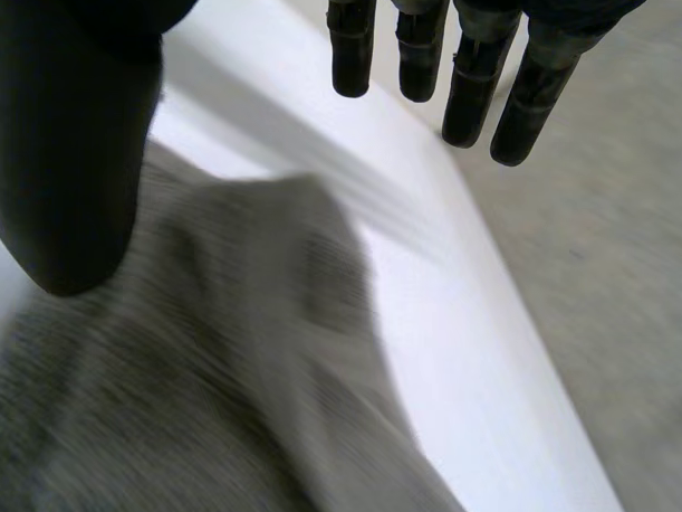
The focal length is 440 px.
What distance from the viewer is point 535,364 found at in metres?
0.566

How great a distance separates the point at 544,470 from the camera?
423mm

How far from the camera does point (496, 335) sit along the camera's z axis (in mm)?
522

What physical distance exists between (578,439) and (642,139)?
419mm

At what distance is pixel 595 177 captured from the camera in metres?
0.649

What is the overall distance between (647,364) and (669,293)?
0.092 metres

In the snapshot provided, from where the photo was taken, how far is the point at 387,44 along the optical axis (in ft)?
2.303

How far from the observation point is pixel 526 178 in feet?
2.377

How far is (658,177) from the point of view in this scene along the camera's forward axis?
594mm

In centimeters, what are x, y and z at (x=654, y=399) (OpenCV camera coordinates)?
(37.5, 17.1, 52.8)

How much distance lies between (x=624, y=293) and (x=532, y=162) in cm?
25.5

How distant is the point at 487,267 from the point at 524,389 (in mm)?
196

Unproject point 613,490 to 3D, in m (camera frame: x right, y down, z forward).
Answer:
(0.326, 0.281, 0.529)

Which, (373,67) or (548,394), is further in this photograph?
(373,67)

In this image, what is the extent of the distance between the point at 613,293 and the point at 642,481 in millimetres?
225

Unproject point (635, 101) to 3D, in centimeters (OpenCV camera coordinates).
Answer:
(42.9, -22.6, 64.2)

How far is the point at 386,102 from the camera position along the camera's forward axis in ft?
2.399

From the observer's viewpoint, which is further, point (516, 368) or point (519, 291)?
point (519, 291)

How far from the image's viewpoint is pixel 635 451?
52.5 cm

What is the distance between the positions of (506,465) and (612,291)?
33.4 centimetres

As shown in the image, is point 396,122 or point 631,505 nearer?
point 631,505
